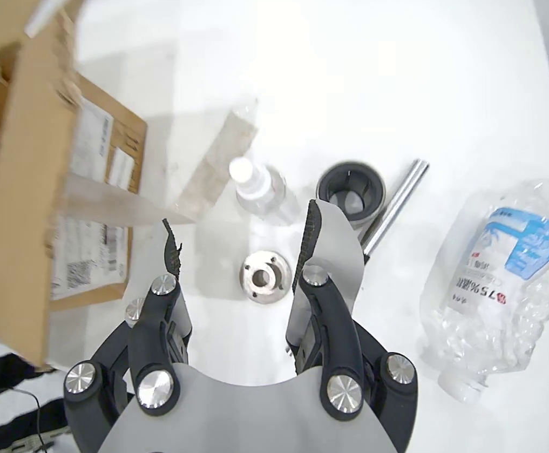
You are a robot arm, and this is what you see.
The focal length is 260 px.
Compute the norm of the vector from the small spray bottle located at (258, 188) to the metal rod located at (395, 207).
Roughly 14.9 cm.
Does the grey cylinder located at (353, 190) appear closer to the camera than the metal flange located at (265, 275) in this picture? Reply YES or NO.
YES.
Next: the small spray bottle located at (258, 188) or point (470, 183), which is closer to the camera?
The small spray bottle located at (258, 188).
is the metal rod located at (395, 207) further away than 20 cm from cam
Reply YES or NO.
YES.
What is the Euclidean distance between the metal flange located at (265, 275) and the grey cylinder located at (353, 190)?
Roughly 12.7 cm.
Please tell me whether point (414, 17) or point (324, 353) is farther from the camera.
Point (414, 17).
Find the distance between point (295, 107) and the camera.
Roughly 29.4 cm.
